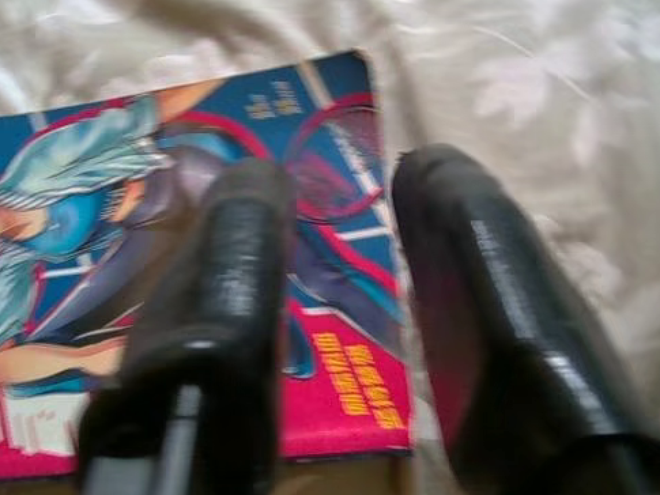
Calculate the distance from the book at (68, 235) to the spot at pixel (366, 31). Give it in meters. Estimated: 0.153 meters.
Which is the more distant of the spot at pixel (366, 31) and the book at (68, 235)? The spot at pixel (366, 31), I'd say.
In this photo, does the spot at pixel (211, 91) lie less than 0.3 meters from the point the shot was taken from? yes
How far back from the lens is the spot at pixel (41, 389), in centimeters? 18.1 centimeters.
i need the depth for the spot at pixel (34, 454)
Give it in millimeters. I'd say 170 millimeters.
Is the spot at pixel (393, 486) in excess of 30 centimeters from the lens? no
